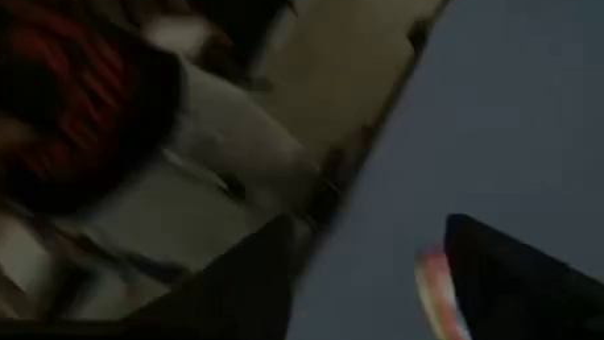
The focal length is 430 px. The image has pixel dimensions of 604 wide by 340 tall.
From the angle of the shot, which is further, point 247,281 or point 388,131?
point 388,131

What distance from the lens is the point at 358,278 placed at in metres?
0.41

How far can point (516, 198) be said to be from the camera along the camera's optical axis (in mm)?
354

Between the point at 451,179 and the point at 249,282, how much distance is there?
365 mm

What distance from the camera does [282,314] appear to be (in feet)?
0.30

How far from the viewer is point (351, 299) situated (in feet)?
1.33

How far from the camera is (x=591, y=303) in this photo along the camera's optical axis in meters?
0.06

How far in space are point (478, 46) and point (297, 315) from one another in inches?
13.68

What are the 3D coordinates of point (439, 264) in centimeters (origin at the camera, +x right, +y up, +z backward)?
(11.5, -7.8, -35.0)

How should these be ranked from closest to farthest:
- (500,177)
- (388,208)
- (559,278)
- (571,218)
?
(559,278) < (571,218) < (500,177) < (388,208)

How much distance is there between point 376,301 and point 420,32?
0.34 metres

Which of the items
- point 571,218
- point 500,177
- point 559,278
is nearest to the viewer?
point 559,278

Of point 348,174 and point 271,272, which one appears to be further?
point 348,174

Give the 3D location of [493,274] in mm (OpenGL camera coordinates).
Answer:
(36, -19, -77)

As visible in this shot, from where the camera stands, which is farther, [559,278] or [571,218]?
[571,218]

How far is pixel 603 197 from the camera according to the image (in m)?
0.31

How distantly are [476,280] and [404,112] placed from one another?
0.41m

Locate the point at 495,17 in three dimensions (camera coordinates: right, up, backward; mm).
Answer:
(219, 173, -464)

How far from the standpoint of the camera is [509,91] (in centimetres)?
40.8

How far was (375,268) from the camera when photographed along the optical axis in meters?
0.41

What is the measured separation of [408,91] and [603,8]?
0.683 ft

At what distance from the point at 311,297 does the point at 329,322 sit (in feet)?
0.11

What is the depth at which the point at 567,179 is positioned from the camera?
335mm
